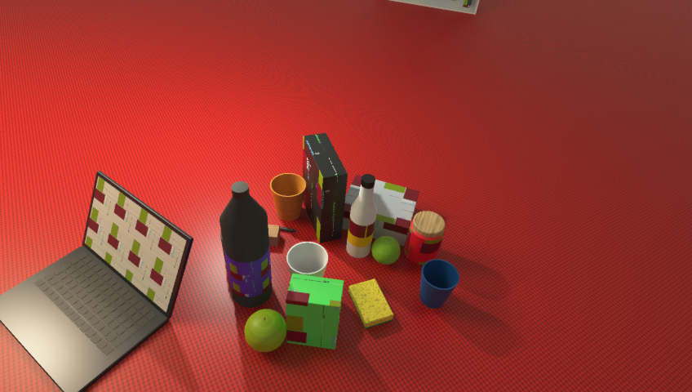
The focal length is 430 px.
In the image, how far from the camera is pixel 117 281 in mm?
948

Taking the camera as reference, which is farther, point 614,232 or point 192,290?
point 614,232

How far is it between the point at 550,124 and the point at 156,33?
5.480 ft

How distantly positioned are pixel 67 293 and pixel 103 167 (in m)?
0.442

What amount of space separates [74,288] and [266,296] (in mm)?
407

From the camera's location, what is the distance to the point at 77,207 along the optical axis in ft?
3.652

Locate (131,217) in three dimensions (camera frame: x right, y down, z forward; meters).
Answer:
(-0.451, 0.046, 0.915)

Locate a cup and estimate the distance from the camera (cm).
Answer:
(440, 278), 98.8 cm

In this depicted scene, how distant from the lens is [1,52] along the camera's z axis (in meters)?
1.669

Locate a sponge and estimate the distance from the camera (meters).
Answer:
[370, 304], 0.940 meters

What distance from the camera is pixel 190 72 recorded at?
1670 mm

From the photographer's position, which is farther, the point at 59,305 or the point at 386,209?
the point at 386,209

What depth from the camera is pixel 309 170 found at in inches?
41.28

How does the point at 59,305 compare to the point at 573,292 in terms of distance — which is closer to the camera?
the point at 59,305

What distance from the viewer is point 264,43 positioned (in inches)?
74.99

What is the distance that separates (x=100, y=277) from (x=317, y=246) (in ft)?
1.578

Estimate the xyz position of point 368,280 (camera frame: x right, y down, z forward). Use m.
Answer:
(0.051, 0.192, 0.988)

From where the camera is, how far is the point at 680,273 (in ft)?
3.632

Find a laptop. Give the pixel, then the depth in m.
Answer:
(100, 290), 0.928 m

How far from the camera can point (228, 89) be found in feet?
5.244
